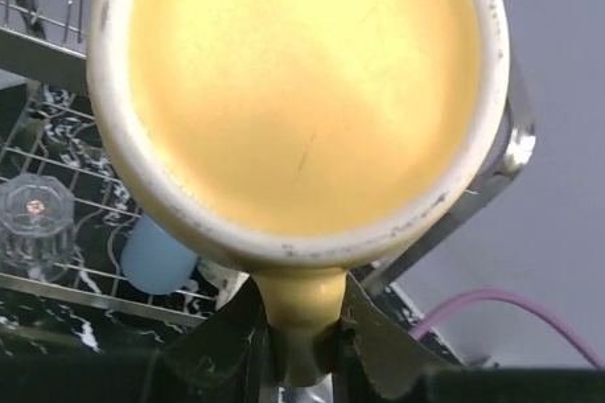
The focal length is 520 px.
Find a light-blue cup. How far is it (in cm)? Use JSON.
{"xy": [156, 263], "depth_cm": 51.2}
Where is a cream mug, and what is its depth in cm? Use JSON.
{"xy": [296, 270], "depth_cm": 7.8}
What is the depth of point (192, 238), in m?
0.075
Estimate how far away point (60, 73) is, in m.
0.294
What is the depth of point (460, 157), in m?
0.077
